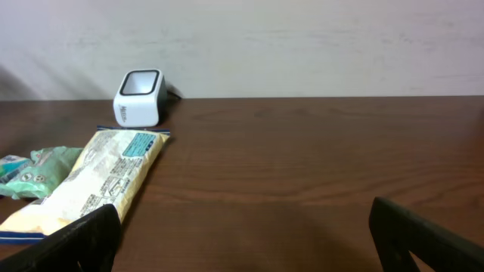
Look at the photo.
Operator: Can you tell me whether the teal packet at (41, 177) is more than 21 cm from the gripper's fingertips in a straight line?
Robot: Yep
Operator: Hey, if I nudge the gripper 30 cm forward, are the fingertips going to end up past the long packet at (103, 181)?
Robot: Yep
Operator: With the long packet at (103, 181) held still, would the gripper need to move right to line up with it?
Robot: Nope
